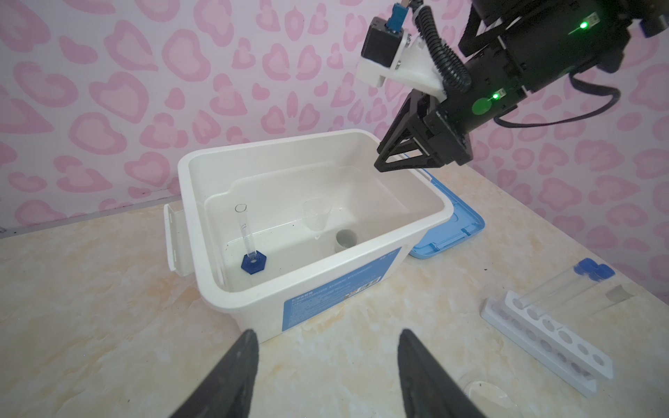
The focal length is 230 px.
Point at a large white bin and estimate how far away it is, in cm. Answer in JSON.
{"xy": [270, 175], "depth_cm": 40.0}
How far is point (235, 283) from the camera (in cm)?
38.0
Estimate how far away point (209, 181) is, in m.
0.35
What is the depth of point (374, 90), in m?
0.62
